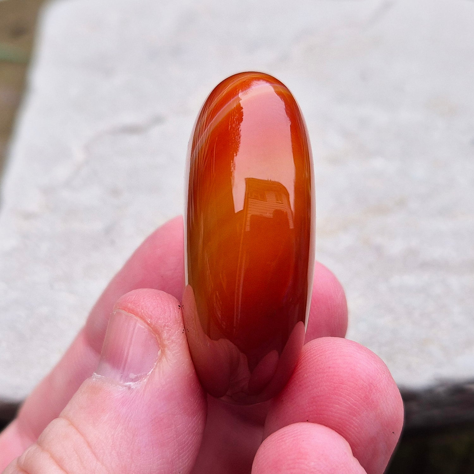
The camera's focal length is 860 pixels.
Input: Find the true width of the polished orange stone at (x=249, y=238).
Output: 2.3 cm.
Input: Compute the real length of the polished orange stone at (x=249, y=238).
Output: 6.1 cm.
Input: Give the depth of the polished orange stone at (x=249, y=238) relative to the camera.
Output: 15.5 cm.
